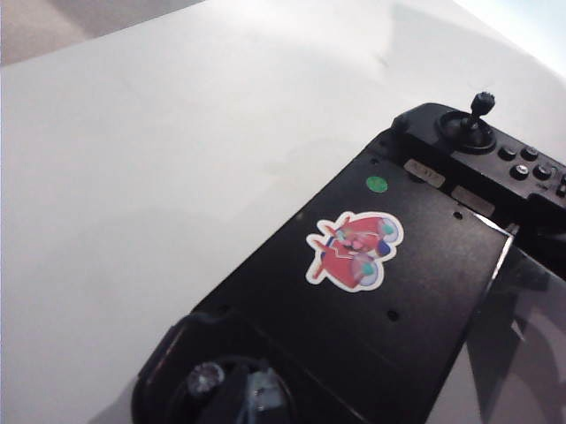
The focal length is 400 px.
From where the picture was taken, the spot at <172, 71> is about 0.236 meters away.
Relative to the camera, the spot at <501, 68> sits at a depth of 0.344 meters.
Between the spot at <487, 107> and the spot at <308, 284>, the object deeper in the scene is the spot at <487, 107>.
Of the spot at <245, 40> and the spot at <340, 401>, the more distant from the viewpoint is the spot at <245, 40>.
